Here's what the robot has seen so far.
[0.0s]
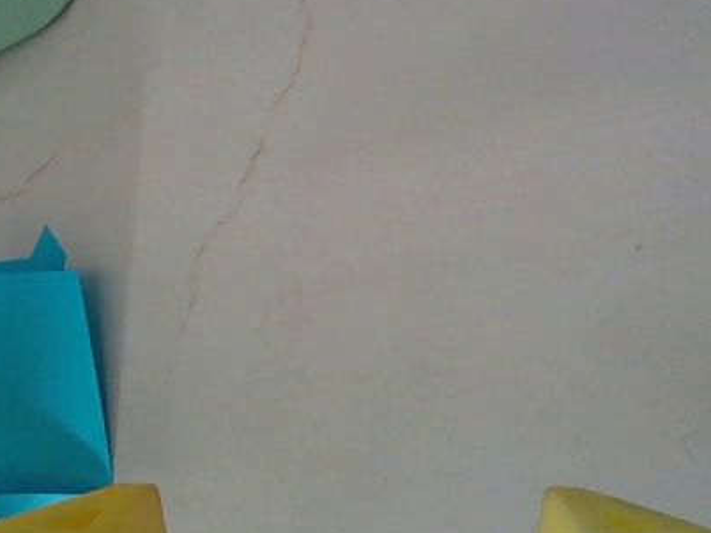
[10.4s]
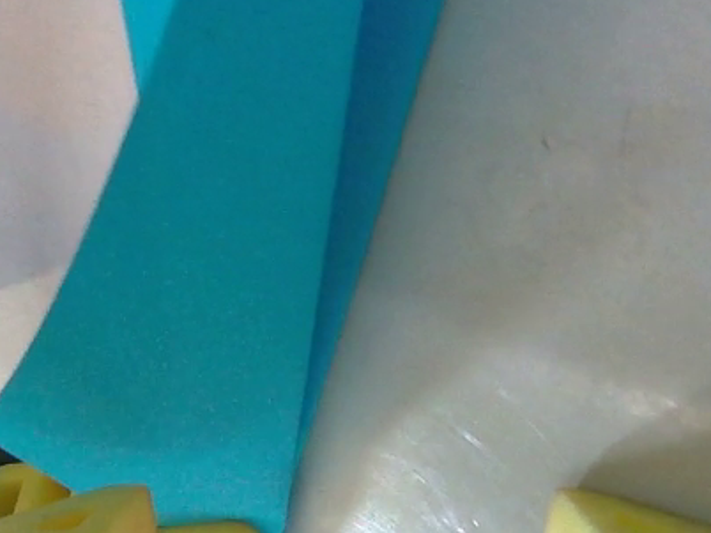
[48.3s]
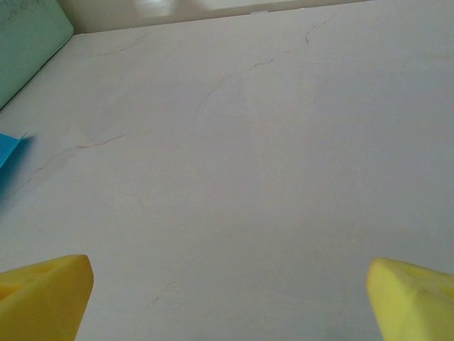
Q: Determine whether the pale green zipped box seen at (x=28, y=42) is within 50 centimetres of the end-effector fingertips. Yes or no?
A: Yes.
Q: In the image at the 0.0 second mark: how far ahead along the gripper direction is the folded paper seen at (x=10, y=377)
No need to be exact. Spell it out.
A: Eighteen centimetres.
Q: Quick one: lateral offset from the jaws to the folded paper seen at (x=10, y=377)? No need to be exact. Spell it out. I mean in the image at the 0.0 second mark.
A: Left: fifteen centimetres.
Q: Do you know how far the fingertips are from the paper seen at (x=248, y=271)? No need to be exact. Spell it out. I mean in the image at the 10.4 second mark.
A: Four centimetres.
